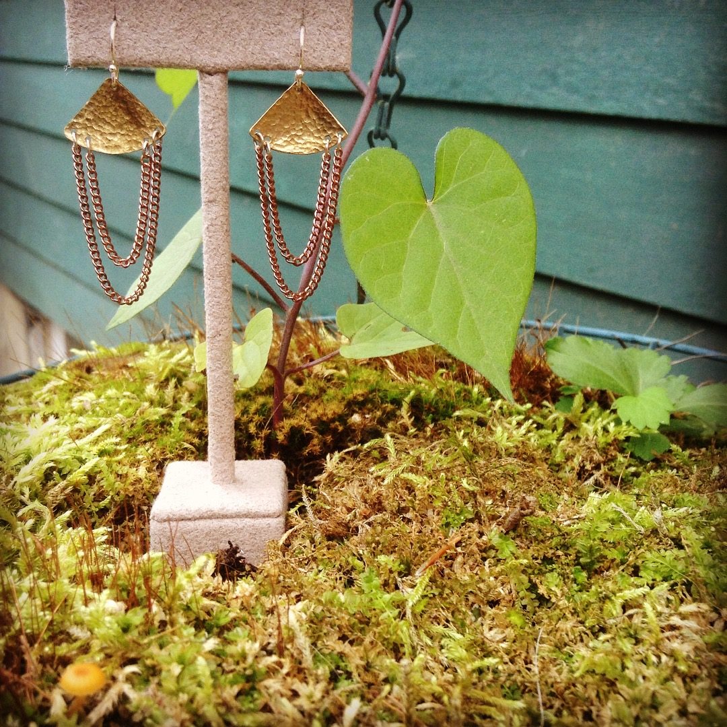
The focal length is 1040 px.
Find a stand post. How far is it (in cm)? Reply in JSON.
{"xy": [216, 277], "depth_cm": 26.7}
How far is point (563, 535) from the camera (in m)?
0.271
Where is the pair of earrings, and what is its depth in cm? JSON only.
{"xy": [147, 133], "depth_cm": 25.7}
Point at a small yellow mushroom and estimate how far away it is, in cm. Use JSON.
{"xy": [81, 682], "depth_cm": 20.4}
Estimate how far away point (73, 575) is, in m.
0.247
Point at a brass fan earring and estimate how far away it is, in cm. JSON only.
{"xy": [118, 136], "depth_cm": 25.5}
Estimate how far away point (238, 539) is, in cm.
28.0
